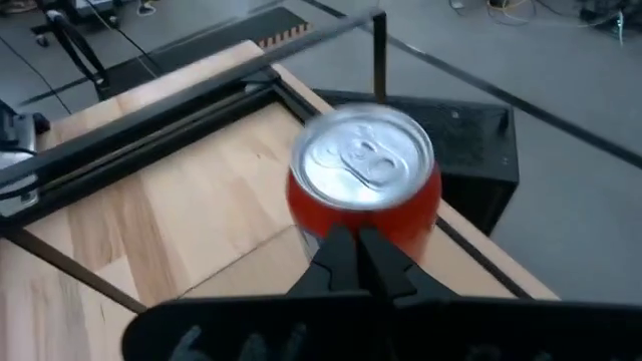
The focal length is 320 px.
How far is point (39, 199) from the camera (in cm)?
33.5
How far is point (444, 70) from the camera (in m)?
1.823
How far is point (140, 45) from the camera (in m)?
2.366
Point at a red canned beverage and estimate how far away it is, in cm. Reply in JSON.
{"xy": [364, 178], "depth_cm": 11.5}
